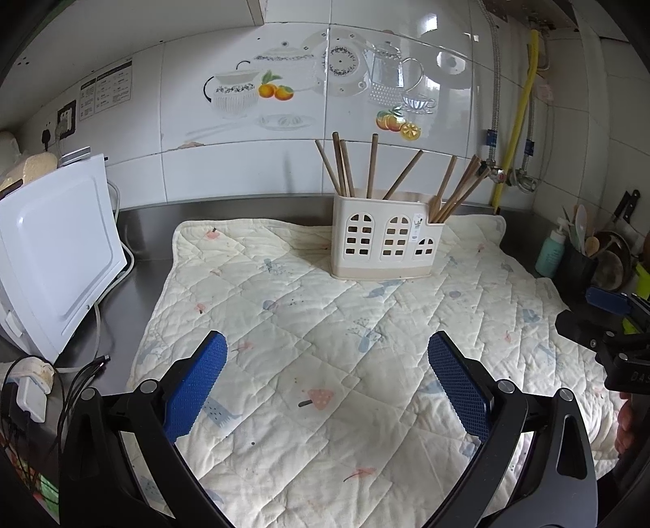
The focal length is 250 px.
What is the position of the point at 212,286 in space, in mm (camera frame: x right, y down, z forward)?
(-188, 40, 380)

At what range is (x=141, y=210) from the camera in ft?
1.379

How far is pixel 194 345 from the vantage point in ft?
0.885

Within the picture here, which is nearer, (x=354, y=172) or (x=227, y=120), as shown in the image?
(x=227, y=120)

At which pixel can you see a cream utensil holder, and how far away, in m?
(384, 243), 0.394 m

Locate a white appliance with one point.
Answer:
[56,252]

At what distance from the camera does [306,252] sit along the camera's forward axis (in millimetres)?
491

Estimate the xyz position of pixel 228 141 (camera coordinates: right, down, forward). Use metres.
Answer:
(-0.186, -0.227, 0.402)

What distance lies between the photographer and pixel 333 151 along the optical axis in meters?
0.445

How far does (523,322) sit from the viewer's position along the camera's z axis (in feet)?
1.050

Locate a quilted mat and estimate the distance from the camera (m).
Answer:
(325, 349), 0.287 m

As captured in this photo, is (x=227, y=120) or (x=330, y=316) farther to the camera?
(x=227, y=120)

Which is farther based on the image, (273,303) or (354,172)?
(354,172)

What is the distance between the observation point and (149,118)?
0.338 metres

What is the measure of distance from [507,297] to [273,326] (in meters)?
0.417

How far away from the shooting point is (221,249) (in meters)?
0.456

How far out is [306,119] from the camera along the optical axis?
15.97 inches

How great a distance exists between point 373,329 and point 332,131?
35.4 cm

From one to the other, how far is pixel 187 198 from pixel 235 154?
13.3 cm

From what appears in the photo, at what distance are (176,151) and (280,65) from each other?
257 millimetres

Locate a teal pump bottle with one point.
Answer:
[550, 253]
